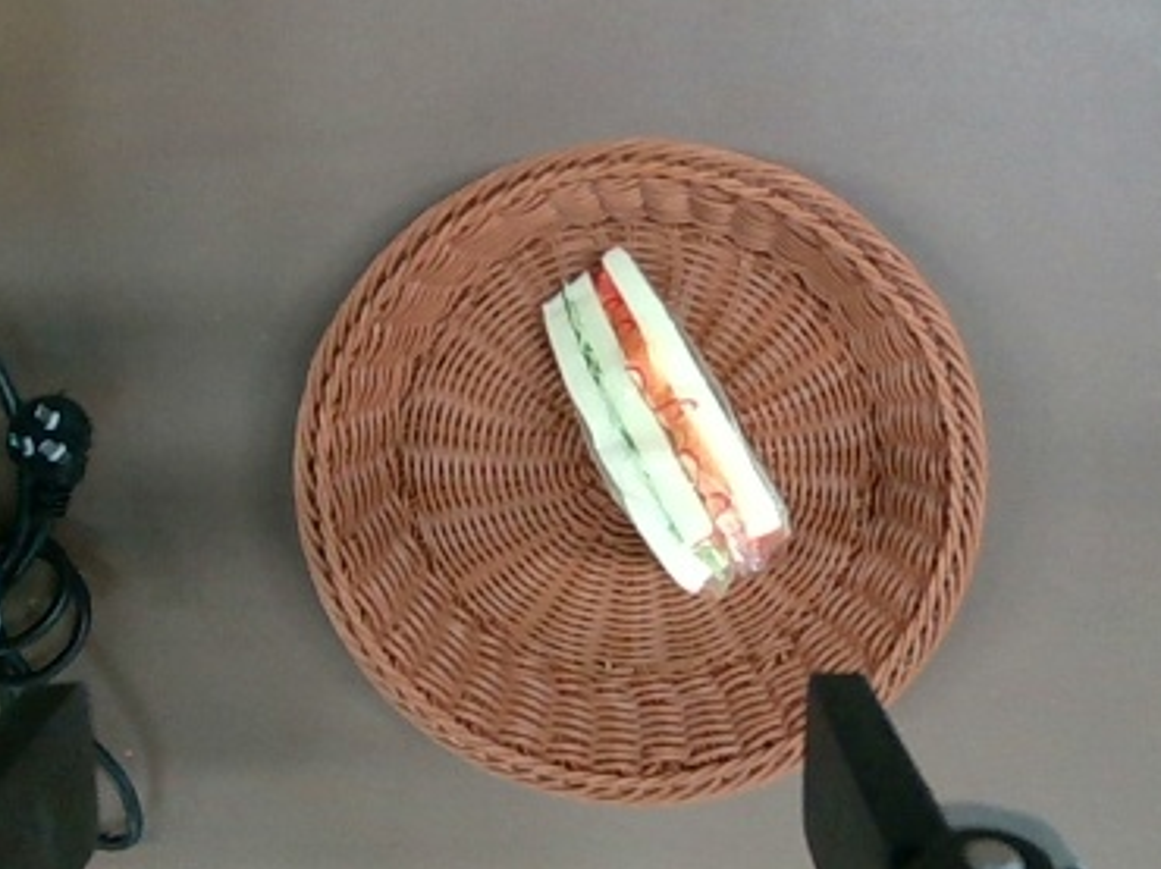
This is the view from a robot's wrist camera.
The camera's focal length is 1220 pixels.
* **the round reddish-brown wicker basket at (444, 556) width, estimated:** 292 mm
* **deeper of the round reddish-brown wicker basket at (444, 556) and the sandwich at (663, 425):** the round reddish-brown wicker basket
